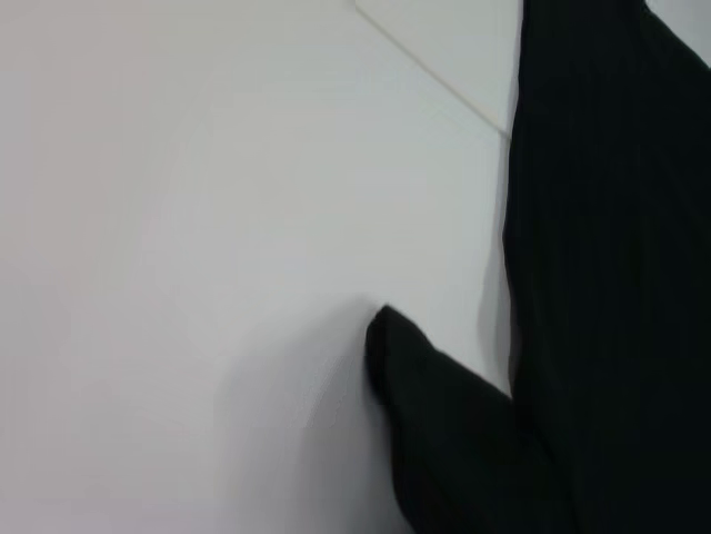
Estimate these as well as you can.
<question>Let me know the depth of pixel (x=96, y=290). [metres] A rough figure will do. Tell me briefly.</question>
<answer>Pixel (x=96, y=290) has a depth from the camera of 0.20 m.</answer>
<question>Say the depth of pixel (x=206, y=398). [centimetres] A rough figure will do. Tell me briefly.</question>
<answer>The camera is separated from pixel (x=206, y=398) by 21 cm.</answer>
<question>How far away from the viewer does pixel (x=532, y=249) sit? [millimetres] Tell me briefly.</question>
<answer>From where the picture was taken, pixel (x=532, y=249) is about 340 mm away.</answer>
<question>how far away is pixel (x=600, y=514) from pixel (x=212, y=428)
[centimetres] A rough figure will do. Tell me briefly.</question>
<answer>The direct distance between pixel (x=212, y=428) and pixel (x=600, y=514) works out to 18 cm.</answer>
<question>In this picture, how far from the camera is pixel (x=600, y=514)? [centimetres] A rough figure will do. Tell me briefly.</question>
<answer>Pixel (x=600, y=514) is at a depth of 29 cm.</answer>
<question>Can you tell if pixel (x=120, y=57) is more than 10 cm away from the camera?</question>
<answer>yes</answer>
